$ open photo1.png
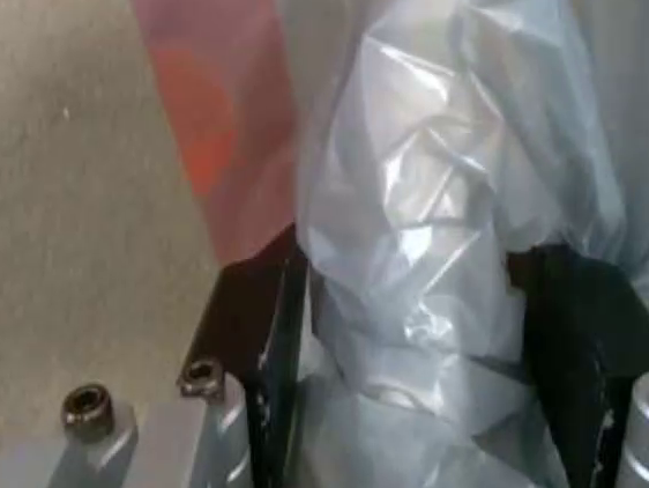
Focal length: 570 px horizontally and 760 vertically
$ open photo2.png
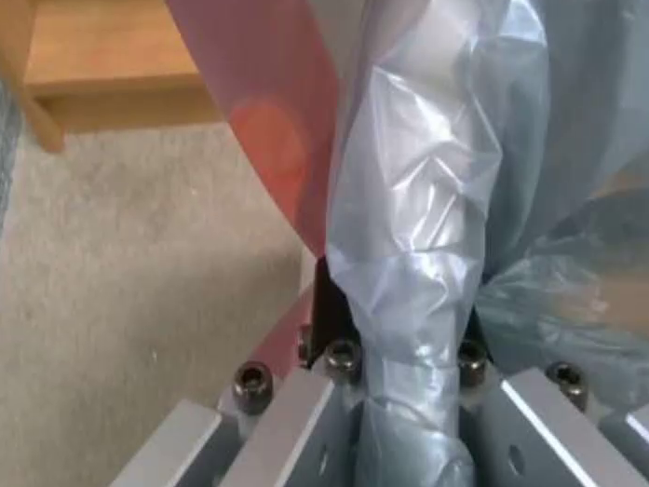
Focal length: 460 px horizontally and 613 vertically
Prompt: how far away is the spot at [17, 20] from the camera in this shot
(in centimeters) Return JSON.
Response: {"answer_cm": 38.1}

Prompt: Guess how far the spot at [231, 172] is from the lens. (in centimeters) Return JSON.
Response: {"answer_cm": 44.3}

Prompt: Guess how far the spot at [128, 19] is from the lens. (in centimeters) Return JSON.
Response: {"answer_cm": 41.5}

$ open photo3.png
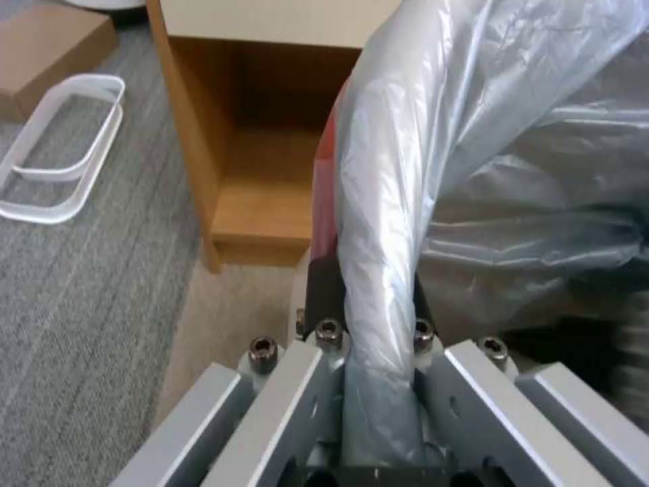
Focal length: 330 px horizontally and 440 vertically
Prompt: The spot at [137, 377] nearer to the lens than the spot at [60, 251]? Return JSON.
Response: {"answer": true}

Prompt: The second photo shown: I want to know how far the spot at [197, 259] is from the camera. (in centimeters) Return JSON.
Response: {"answer_cm": 41.1}

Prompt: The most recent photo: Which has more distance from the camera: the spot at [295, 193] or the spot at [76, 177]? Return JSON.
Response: {"answer": "spot at [76, 177]"}

